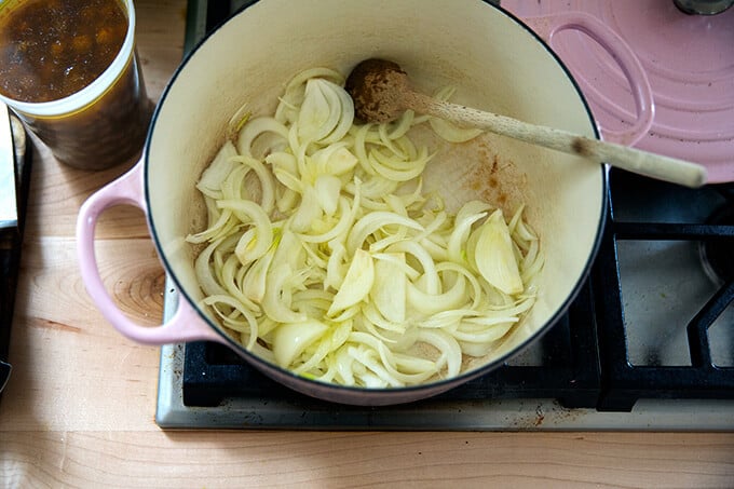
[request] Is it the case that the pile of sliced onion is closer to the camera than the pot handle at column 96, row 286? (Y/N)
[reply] N
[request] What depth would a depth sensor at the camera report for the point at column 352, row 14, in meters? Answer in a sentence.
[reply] The depth at the point at column 352, row 14 is 0.800 m.
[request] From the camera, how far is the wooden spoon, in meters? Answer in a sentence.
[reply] The wooden spoon has a depth from the camera of 0.808 m.
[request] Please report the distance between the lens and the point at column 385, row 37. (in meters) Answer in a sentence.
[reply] The point at column 385, row 37 has a depth from the camera of 0.820 m.
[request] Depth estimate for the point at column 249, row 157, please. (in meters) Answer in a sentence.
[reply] The distance between the lens and the point at column 249, row 157 is 0.816 m.
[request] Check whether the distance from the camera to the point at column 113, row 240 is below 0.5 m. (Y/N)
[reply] N
